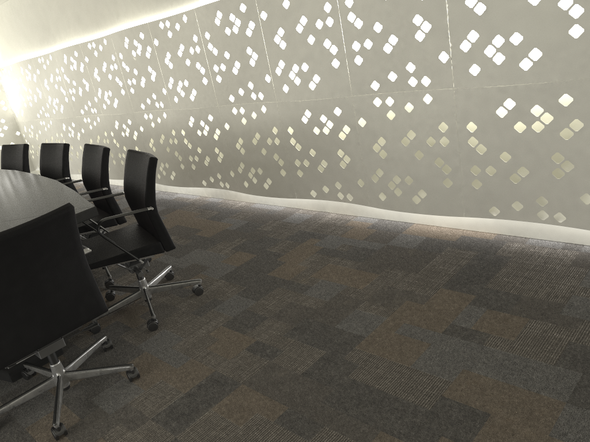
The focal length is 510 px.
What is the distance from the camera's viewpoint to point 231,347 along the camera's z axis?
6.90 ft

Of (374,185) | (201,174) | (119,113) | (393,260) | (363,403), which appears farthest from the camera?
(119,113)

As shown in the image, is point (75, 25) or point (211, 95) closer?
point (211, 95)

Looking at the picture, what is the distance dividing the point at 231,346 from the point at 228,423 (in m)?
0.45

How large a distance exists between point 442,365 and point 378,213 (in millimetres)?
1437

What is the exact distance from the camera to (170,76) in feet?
12.7

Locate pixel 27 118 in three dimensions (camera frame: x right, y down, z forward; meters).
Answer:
(-3.21, -1.23, 6.15)

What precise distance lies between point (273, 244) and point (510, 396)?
1729mm

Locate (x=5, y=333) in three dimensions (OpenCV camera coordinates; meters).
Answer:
(-0.96, 0.37, 1.69)

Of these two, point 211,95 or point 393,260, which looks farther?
point 211,95

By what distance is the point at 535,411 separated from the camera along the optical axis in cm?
149

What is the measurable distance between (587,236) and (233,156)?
91.8 inches

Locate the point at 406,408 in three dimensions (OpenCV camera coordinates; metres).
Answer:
(0.35, 0.59, 1.60)

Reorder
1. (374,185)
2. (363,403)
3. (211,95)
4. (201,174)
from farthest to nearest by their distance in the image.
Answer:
(201,174) → (211,95) → (374,185) → (363,403)

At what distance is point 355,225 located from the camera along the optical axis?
3062 mm

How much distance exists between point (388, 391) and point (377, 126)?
1526 mm

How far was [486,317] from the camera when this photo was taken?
1957 mm

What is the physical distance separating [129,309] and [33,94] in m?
4.26

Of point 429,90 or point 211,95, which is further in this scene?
point 211,95

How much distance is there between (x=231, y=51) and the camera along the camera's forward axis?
3.30 meters

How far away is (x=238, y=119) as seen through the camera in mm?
3536

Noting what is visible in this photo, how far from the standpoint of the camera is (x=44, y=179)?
9.31ft

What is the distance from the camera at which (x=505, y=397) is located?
156 cm
